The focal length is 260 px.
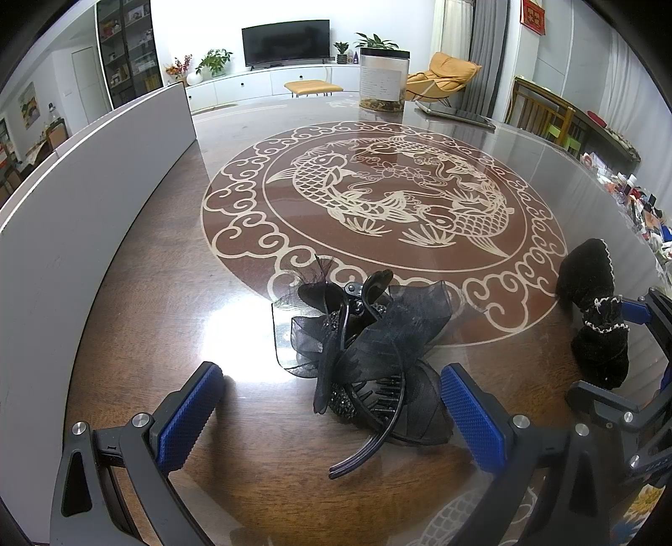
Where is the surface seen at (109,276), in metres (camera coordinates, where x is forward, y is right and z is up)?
(0.156, -0.181, 0.011)

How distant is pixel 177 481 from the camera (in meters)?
0.082

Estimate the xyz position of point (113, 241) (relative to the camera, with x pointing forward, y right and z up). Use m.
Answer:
(0.167, -0.192, 0.044)

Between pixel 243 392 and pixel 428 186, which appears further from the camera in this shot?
pixel 428 186

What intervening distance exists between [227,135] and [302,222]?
10.01 inches

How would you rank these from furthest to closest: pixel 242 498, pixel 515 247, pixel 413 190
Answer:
1. pixel 413 190
2. pixel 515 247
3. pixel 242 498

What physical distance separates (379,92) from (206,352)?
17.48 inches

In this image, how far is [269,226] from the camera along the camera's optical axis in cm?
17.9

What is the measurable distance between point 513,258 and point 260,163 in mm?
251

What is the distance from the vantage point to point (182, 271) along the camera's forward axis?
0.156 metres

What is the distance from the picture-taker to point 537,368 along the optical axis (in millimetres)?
109

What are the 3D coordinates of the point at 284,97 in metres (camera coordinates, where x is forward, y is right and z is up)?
(2.078, -0.459, 1.986)

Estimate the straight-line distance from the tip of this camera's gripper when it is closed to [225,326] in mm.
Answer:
59

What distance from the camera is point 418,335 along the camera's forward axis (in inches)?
4.25

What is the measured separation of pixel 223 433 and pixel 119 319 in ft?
0.363

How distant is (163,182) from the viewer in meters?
0.236

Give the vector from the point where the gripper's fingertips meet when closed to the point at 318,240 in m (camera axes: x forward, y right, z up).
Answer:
(0.038, -0.007, 0.068)

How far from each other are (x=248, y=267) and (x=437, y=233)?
13.3cm

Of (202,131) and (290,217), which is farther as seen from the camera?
(202,131)

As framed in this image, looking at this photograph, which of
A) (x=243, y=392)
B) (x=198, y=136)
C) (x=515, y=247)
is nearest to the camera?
(x=243, y=392)

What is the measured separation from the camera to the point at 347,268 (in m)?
0.154

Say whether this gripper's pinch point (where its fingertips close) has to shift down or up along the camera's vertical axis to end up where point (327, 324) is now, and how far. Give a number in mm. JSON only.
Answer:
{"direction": "up", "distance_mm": 20}

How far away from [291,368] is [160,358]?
0.077 m

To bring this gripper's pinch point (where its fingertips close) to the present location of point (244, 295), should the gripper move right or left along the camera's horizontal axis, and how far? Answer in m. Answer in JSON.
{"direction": "left", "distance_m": 0.049}

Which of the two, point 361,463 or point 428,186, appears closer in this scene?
point 361,463

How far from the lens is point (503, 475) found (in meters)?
0.042

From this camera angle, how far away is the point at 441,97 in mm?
1487
